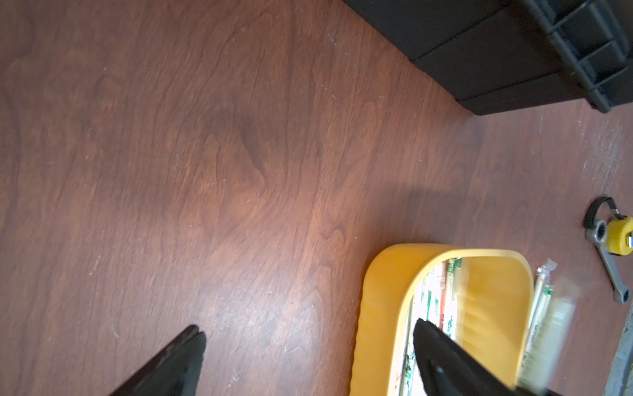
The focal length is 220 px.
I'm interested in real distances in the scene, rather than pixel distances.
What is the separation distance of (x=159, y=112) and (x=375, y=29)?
0.605 feet

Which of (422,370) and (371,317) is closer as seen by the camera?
(422,370)

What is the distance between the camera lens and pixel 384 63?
0.203 m

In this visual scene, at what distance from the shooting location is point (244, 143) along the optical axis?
0.553 ft

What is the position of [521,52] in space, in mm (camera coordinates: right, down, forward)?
(145, -96, 153)

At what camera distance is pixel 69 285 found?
0.141 m

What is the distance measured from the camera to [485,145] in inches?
10.31

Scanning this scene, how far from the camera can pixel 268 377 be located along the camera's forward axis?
0.642 feet

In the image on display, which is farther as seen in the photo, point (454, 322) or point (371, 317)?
point (454, 322)

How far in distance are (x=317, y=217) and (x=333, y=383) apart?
15.9cm

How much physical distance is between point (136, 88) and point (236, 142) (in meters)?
0.066

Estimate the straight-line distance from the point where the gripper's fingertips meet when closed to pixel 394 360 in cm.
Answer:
10.1

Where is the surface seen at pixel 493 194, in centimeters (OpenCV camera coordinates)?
(22.6, -0.8, 27.6)

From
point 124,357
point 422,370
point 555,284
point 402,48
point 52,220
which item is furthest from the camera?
point 555,284

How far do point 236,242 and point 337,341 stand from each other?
136 millimetres

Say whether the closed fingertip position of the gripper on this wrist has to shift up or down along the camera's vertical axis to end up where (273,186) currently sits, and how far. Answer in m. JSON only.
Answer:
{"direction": "up", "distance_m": 0.061}

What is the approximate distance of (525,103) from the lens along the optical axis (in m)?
0.194

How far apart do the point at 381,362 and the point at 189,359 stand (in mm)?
149

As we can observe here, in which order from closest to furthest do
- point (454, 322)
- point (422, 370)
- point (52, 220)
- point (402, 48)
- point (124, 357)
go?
point (422, 370) → point (52, 220) → point (124, 357) → point (402, 48) → point (454, 322)

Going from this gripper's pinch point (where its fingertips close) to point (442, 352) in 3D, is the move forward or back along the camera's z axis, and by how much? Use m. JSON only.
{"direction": "back", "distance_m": 0.018}

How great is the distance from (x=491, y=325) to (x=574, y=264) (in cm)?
26.9

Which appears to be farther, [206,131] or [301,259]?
[301,259]

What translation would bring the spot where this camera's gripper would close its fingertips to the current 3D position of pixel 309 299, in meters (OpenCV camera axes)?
(-0.003, 0.033, 0.106)

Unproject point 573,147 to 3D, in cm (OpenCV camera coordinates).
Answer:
(38.7, -7.4, 32.8)

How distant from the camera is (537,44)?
0.144 metres

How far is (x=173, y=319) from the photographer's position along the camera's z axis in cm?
16.4

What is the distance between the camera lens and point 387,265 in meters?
0.193
